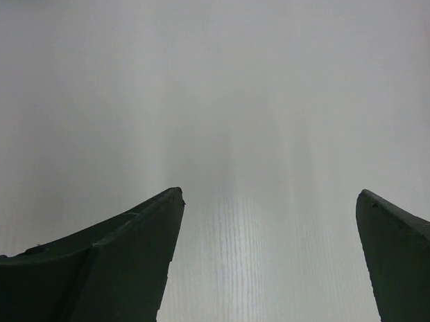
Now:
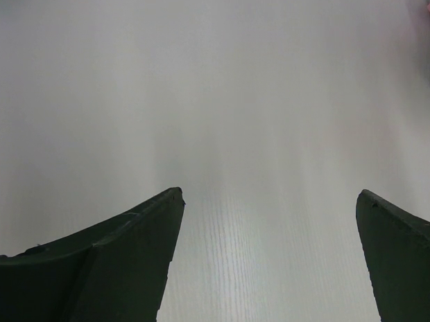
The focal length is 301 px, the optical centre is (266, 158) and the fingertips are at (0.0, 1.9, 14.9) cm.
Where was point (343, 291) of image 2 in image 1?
[355, 299]
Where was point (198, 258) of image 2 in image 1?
[212, 260]
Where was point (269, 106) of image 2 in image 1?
[286, 108]
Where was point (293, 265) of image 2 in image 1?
[306, 271]
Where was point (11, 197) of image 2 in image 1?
[28, 192]
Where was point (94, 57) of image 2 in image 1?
[113, 55]
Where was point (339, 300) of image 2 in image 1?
[351, 308]
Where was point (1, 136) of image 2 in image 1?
[20, 130]
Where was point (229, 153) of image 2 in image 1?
[244, 154]
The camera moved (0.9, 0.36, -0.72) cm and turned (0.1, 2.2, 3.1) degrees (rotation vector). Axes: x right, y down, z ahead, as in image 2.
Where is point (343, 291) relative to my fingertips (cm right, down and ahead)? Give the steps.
In image 1: (355, 299)
Lens distortion: small
Corrected for the turn = (355, 299) rotated by (-0.1, -2.2, -3.1) degrees = (350, 293)
Shift in x = 350 − 343 = 7 px, too small to triangulate
Depth by eye ≈ 35.7 cm
Right of the camera ≈ 9.2 cm
Down from the camera ≈ 16.0 cm
From the fingertips = (right, down, depth) − fingertips = (9.2, 16.0, 35.7) − (0.0, 1.9, 14.9) = (9.2, 14.1, 20.8) cm
Would the fingertips close on that exact spot? no
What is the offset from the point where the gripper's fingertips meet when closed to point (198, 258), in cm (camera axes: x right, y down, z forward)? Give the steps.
In image 1: (212, 260)
Lens distortion: small
Corrected for the turn = (212, 260) rotated by (-0.1, -2.2, -3.1) degrees = (206, 264)
Shift in x = 206 − 198 = 8 px, too small to triangulate
Depth by eye ≈ 28.3 cm
Right of the camera = (x − centre x) × depth ÷ focal length = (198 − 266) × 28.3 ÷ 301 = -6.4 cm
Down from the camera = (y − centre y) × depth ÷ focal length = (258 − 158) × 28.3 ÷ 301 = 9.4 cm
From the fingertips = (right, down, depth) − fingertips = (-6.4, 9.4, 28.3) − (0.0, 1.9, 14.9) = (-6.4, 7.5, 13.4) cm
Would the fingertips close on that exact spot? no
